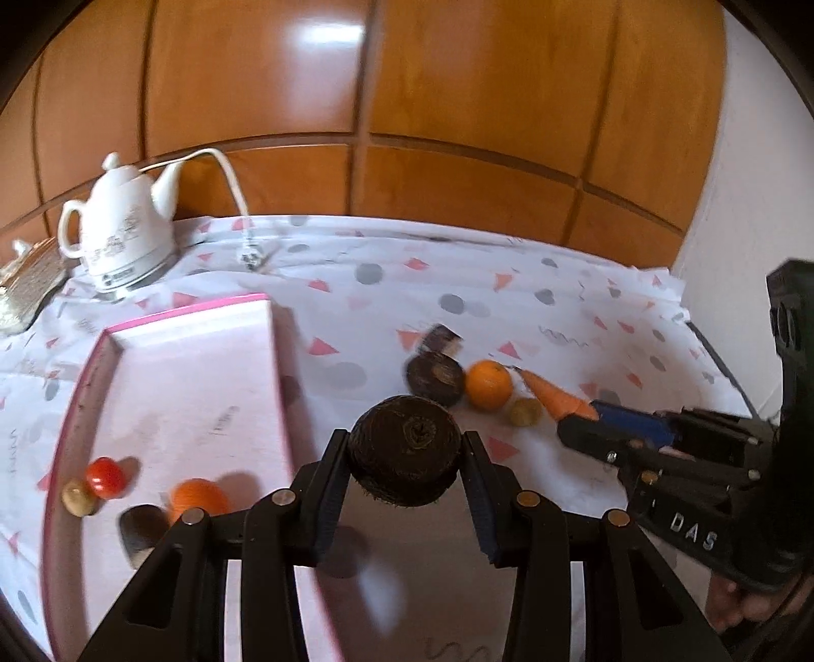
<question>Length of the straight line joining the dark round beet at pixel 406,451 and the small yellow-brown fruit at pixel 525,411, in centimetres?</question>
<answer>Around 15.2 centimetres, point to point.</answer>
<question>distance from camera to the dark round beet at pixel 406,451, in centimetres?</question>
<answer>10.2 centimetres.</answer>
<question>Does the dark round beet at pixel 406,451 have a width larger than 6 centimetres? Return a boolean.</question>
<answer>False</answer>
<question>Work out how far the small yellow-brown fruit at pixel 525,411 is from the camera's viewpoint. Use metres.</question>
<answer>The small yellow-brown fruit at pixel 525,411 sits about 0.223 metres away.</answer>
